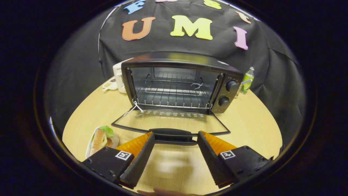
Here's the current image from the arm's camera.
Estimate how far from the lens the white plate @ <115, 141> is. Give it in meters. Round it.
0.17 m

Estimate how far from the lens the surface at <175, 66> is. Give it in meters. Round it.
0.17 m

Estimate how far from the lens the green bottle @ <247, 81> is. Give it in meters. Round it.
0.29 m

Estimate how far from the lens the white appliance @ <118, 76> is. Give it in meters. Round it.
0.30 m

